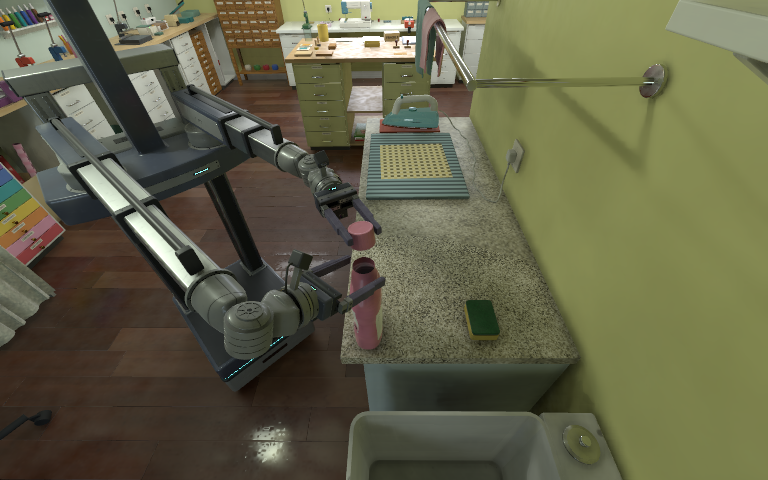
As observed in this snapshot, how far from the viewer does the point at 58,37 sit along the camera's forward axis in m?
2.80

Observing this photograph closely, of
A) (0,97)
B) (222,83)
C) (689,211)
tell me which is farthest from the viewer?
(222,83)

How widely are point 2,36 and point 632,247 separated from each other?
4113 millimetres

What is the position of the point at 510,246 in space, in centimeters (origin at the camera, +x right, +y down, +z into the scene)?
(39.2, 2.0, 97.7)

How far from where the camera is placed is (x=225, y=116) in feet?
2.81

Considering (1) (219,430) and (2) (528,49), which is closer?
(2) (528,49)

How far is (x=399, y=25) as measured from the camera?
4.18 meters

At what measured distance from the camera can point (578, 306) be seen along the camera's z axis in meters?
0.73

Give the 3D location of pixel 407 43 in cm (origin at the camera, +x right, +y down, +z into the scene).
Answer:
(20.9, -175.0, 280.6)

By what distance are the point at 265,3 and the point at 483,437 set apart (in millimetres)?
5196

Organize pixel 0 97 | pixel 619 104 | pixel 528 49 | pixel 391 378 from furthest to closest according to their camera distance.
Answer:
pixel 0 97 > pixel 528 49 > pixel 391 378 > pixel 619 104

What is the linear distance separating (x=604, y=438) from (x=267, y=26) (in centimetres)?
531.3

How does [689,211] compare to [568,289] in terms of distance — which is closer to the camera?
[689,211]

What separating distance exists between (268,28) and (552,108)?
473.3cm

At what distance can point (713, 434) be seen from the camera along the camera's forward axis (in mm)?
427

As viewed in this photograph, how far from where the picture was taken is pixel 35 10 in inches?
101.27

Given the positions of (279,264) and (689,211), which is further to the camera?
(279,264)

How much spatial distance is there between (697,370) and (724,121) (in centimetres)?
34.3

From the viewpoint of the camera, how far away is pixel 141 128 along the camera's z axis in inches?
38.86

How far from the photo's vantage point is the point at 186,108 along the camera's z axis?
970 millimetres

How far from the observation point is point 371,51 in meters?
2.77

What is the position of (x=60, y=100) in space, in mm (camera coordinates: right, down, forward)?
(-2340, -1009, 2279)

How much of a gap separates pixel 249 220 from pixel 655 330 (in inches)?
98.52
